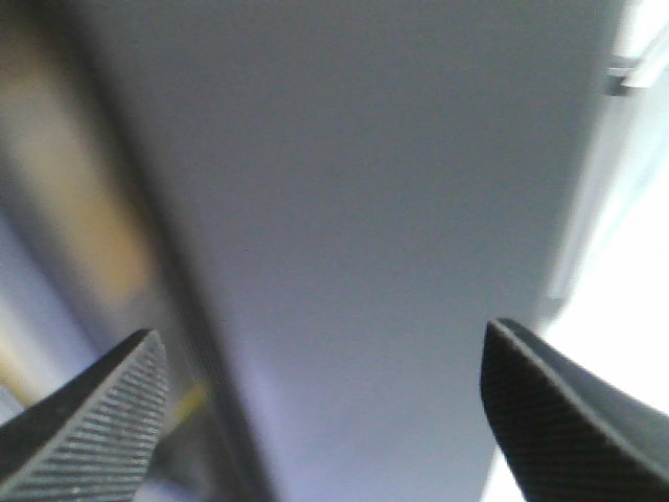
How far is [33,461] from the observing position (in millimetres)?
67

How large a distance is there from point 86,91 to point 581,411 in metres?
0.19

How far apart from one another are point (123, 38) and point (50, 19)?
24 mm

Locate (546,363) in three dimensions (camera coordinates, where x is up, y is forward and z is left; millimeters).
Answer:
(-25, 96, -41)

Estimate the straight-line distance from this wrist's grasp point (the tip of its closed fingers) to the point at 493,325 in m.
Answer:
0.04

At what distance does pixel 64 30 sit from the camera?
18.3 cm

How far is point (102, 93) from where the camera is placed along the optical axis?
20.0 cm

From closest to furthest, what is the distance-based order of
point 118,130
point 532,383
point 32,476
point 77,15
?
1. point 32,476
2. point 532,383
3. point 77,15
4. point 118,130

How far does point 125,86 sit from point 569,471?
190 millimetres

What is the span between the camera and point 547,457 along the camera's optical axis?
0.302 ft

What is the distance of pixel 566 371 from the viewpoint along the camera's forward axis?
93mm

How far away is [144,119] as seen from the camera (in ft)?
0.70

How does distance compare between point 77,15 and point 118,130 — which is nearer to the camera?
point 77,15

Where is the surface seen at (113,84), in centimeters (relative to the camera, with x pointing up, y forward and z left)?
(5.5, 19.9, 8.0)

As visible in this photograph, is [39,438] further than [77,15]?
No

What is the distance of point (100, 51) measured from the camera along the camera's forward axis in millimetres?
189

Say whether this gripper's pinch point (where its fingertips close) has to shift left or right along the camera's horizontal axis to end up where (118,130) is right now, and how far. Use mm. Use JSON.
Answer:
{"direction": "left", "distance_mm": 83}

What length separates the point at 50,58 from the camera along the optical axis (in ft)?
0.62

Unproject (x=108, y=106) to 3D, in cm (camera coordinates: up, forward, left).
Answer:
(4.8, 20.4, 8.4)

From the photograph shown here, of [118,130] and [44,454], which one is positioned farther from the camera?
[118,130]

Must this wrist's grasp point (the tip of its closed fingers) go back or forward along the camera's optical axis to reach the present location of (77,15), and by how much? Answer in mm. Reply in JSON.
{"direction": "forward", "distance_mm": 59}

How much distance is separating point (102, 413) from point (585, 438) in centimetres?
7.8

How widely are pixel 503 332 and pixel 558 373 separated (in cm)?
1.9

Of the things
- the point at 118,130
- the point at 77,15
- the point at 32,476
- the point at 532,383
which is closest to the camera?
the point at 32,476

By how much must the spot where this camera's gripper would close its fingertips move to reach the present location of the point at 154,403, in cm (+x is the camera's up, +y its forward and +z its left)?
(-0.7, -0.9, 3.6)

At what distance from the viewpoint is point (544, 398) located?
0.09 m
